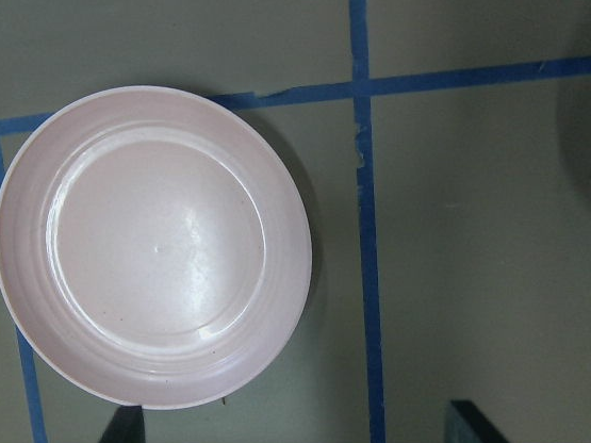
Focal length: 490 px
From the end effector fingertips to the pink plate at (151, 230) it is 19.2 centimeters.
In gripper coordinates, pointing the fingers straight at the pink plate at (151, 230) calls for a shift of 8.0 centimeters left and 4.3 centimeters up.
